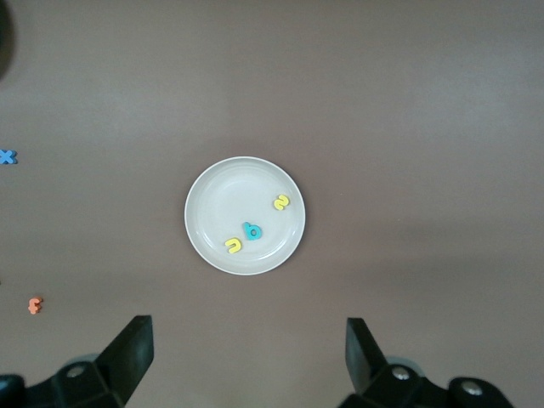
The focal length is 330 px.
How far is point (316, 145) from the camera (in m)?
0.543
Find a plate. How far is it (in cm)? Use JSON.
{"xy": [244, 204], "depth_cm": 55.6}
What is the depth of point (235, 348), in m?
0.602
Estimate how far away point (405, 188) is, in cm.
55.0
